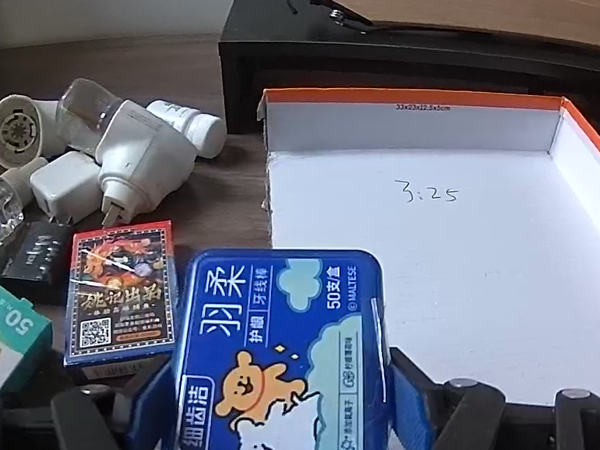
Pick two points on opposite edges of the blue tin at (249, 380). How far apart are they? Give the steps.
Physical size ~ 5.1 cm
Endpoints: (175, 380), (387, 382)
Size in pixels = sqrt((387 - 175)**2 + (382 - 380)**2) = 212 px
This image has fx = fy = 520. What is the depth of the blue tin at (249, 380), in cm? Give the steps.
Distance = focal length * physical size / size in pixels = 520 * 5.1 / 212 = 12.5 cm
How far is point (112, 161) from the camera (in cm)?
30.1
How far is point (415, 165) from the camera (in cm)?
35.2
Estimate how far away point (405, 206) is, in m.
0.32
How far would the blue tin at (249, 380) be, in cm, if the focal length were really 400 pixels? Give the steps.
Distance = focal length * physical size / size in pixels = 400 * 5.1 / 212 = 9.6 cm
